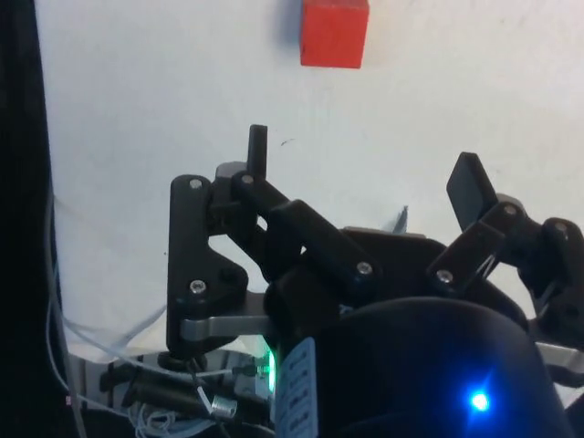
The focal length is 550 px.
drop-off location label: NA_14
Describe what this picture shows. A black robotic gripper with two open fingers is above a white surface with a red block ahead of it, and some cables lie at the lower left.
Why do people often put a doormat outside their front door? So that people can wipe dirt off their shoes before going inside.
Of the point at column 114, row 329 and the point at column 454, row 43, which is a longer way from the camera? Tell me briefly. The point at column 114, row 329, it's more distant.
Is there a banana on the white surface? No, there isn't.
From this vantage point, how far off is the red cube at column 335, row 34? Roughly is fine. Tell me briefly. 43cm or so.
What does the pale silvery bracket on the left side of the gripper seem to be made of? Metal
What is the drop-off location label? NA_14
